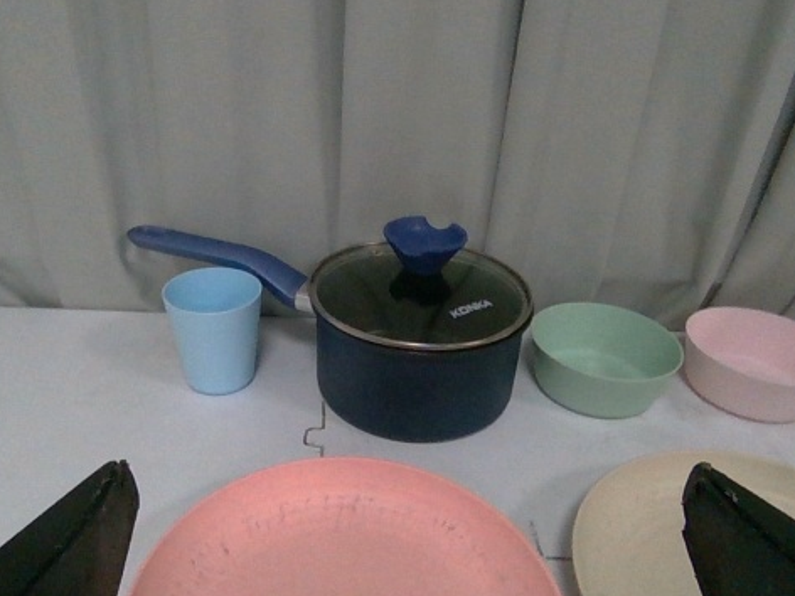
Input: Suppose a robot drags the blue cup a little to the left. Relative to the image, is that toward the centre or away from the centre? Answer in JSON.
Output: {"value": "away from the centre"}
Input: Would a leftward sideways sweep of the gripper, in the camera's view, be the direction that could clip the blue cup? Answer in JSON.
Output: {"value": "yes"}
